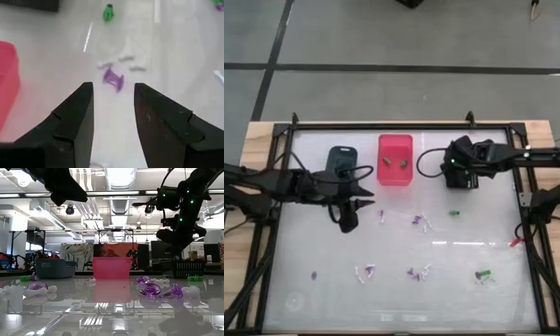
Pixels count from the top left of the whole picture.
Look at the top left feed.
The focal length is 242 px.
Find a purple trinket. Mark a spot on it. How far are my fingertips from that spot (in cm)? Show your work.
Where the fingertips would meet: at (115, 93), depth ≈ 11.0 cm
Purple trinket: at (113, 78), depth ≈ 34.8 cm
Ahead = object depth − fingertip depth = 34.8 − 11.0 = 23.8 cm
Right of the fingertips ≈ 1.9 cm
Down from the fingertips ≈ 2.0 cm
Distance = √(ahead² + right² + down²) = √(23.8² + 1.9² + 2.0²) = 24.0 cm
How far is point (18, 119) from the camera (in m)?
0.308
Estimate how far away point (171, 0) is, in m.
0.461
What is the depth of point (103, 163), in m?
0.278
